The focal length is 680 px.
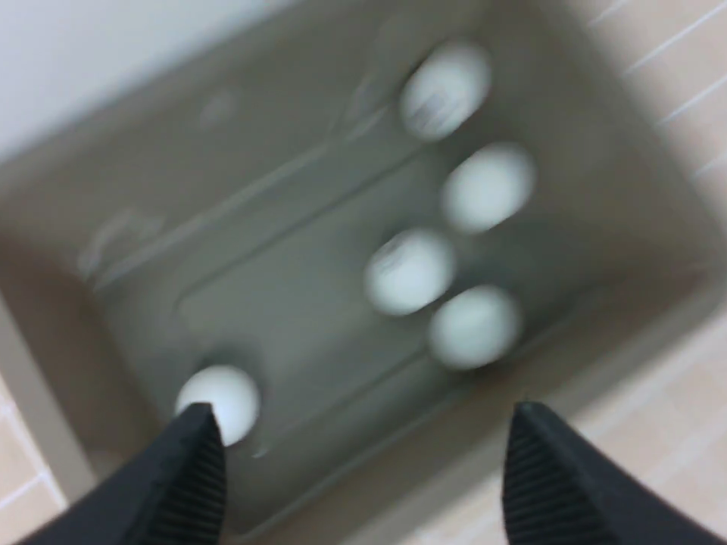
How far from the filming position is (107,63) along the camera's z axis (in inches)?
11.42

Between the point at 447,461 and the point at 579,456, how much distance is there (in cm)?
20.6

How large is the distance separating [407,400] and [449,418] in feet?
0.111

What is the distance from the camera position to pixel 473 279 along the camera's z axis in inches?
15.82

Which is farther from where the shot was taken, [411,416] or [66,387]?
[411,416]

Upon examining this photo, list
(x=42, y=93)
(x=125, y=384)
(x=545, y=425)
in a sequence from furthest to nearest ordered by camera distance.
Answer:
(x=125, y=384) > (x=42, y=93) > (x=545, y=425)

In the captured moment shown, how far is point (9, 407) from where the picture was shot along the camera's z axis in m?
0.367

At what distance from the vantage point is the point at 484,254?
0.406m

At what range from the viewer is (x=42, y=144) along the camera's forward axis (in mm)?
304

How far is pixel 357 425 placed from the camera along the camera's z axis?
1.234 feet

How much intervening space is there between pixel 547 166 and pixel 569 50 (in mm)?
69

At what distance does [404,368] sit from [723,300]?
0.533 feet

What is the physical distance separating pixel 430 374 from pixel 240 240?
0.134 metres

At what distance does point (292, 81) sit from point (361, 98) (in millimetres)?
60

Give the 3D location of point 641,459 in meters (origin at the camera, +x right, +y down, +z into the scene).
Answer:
(0.156, 0.105, 0.387)

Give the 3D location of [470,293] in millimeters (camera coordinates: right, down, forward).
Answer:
(58, 11, 369)

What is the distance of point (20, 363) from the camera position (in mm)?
284

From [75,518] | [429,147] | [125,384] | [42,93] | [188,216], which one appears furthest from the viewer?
[429,147]

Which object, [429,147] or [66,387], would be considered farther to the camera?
[429,147]

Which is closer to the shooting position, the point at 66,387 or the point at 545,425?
the point at 545,425

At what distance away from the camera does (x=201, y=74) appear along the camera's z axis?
319mm

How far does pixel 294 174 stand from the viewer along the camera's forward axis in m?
0.409

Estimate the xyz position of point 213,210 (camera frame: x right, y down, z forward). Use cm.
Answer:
(-8.8, -3.6, 39.8)
